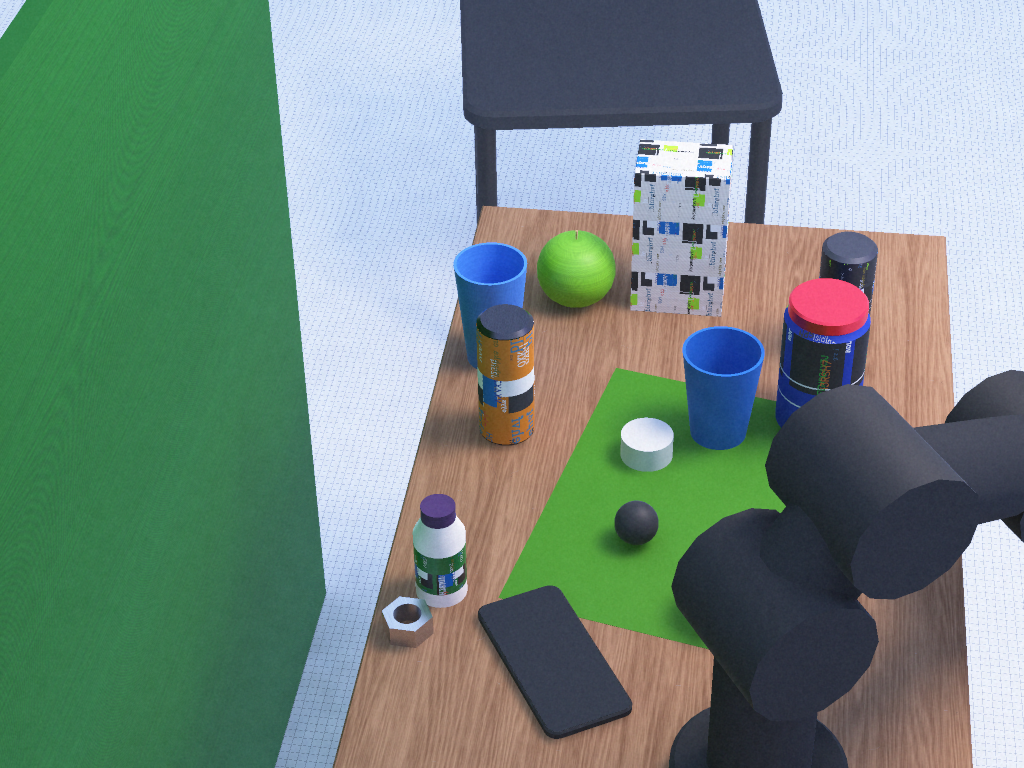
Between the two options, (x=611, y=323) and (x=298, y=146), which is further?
(x=298, y=146)

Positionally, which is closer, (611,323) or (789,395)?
(789,395)

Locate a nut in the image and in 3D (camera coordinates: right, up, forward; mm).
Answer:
(407, 613), at (-90, -197, 1744)

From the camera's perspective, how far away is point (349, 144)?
355.6 cm

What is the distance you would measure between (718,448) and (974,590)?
887mm

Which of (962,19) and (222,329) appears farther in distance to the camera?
(962,19)

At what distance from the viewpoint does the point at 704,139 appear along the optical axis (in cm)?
355.4

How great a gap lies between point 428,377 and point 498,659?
4.444 ft

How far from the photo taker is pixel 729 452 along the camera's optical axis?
1917 millimetres

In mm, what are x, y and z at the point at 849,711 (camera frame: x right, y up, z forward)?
(276, -268, 1662)

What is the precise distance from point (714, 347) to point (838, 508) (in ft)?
1.774

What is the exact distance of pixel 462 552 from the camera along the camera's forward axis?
173.6cm

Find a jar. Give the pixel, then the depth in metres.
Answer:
[821, 342], 1.844 metres

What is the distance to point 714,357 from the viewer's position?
1.923 meters

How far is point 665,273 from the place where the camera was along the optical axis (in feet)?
6.756

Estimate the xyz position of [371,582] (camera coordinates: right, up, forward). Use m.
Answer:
(-0.187, -0.264, 2.699)

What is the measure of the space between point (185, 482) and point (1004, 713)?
3.664 ft

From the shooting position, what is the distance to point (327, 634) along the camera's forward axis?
2625mm

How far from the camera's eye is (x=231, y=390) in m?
2.109
